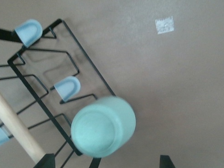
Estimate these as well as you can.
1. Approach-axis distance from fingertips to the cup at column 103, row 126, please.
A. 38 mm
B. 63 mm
B. 63 mm
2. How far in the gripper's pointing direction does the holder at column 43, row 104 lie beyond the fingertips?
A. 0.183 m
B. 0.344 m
A. 0.183 m
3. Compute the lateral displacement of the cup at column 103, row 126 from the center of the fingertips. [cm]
1.1 cm left
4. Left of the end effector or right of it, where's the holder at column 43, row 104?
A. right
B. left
B. left
